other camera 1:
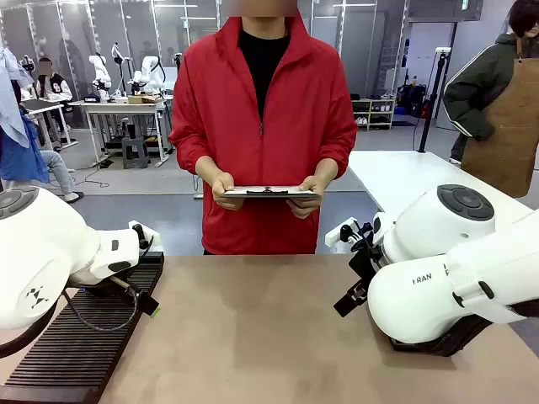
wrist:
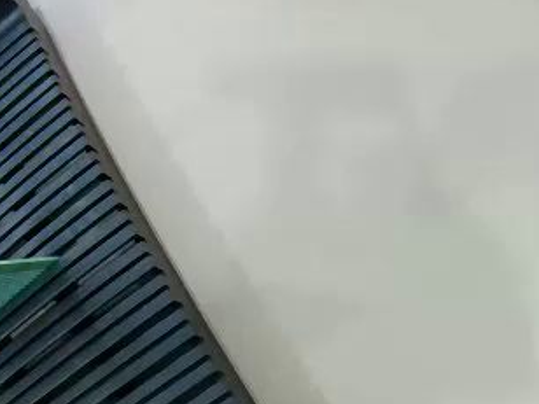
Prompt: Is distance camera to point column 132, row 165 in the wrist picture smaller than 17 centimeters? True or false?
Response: false

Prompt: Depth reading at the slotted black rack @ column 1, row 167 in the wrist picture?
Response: 28 centimeters

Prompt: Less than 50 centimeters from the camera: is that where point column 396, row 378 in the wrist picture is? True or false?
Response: true

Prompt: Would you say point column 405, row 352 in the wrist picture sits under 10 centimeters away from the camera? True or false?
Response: false

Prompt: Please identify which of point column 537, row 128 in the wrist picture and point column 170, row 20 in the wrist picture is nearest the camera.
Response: point column 537, row 128 in the wrist picture

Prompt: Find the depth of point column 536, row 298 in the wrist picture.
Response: 23 centimeters

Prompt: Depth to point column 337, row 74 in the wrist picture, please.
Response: 27 centimeters

